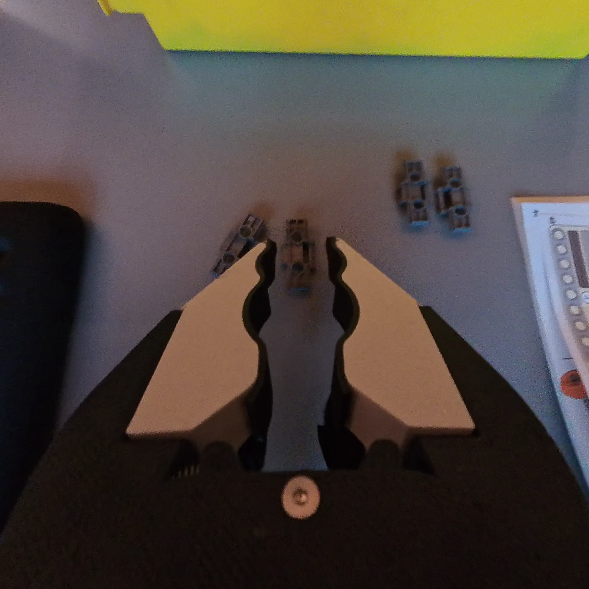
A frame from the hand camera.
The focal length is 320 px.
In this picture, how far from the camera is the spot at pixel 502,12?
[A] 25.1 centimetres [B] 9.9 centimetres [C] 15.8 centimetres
[C] 15.8 centimetres
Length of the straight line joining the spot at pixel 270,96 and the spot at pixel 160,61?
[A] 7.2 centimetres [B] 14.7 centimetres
[A] 7.2 centimetres
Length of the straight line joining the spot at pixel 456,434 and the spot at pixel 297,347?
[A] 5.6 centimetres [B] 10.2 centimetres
[B] 10.2 centimetres
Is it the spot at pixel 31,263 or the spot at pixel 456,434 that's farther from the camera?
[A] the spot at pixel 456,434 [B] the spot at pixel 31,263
[B] the spot at pixel 31,263
